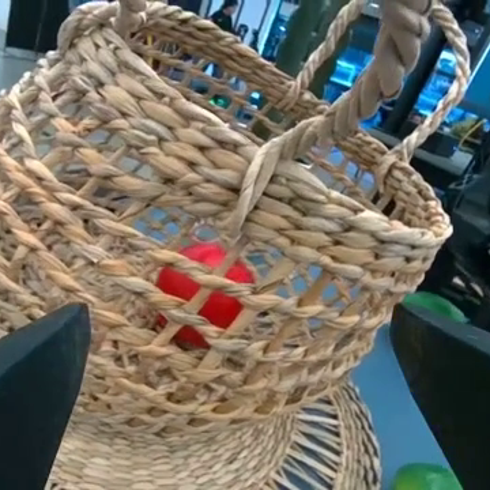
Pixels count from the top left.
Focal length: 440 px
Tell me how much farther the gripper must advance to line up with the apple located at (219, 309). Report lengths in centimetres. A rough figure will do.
8 centimetres

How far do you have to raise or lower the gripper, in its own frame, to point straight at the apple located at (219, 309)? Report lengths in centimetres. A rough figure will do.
down by 4 centimetres

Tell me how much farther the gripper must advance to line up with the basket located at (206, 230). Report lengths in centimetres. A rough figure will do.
9 centimetres

